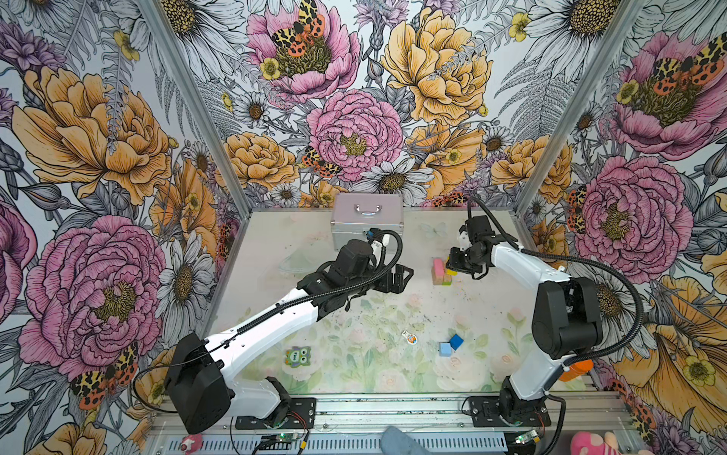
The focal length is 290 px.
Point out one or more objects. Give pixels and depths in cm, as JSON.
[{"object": "dark blue wood cube", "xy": [456, 341], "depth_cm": 86.1}, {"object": "aluminium front rail", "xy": [342, 425], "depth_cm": 74.7}, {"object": "small orange white toy", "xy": [412, 338], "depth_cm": 86.9}]
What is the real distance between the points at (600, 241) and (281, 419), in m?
0.994
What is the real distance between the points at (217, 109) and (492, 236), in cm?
92.9
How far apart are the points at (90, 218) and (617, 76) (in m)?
1.315
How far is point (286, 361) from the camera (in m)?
0.830
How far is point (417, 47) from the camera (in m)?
0.812
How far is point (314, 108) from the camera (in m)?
0.942
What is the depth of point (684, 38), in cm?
61.7
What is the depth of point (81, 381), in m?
0.562
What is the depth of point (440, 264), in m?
1.006
